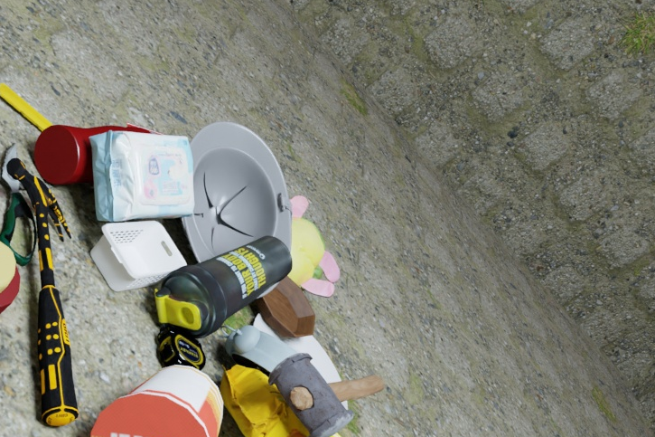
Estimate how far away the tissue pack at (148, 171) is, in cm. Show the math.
Edge pixels: (93, 176), (193, 176)
Actual size across the view ≈ 13.2 cm
Size in the image = 193 - 93 = 100 px
Focal length ≈ 830 px
Depth = focal length * actual size / size in the image = 830 * 13.2 / 100 = 109.6 cm
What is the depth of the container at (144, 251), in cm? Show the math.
Edge pixels: (100, 271), (167, 231)
Actual size across the view ≈ 10.1 cm
Size in the image = sqrt((167 - 100)^2 + (271 - 231)^2) = 78 px
Depth = focal length * actual size / size in the image = 830 * 10.1 / 78 = 107.5 cm
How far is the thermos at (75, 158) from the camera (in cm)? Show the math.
Edge pixels: (41, 131), (149, 132)
Actual size across the view ≈ 14.7 cm
Size in the image = sqrt((149 - 41)^2 + (132 - 131)^2) = 108 px
Depth = focal length * actual size / size in the image = 830 * 14.7 / 108 = 113.0 cm
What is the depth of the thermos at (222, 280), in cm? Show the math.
Edge pixels: (156, 313), (292, 261)
Actual size across the view ≈ 19.6 cm
Size in the image = sqrt((292 - 156)^2 + (313 - 261)^2) = 146 px
Depth = focal length * actual size / size in the image = 830 * 19.6 / 146 = 111.4 cm
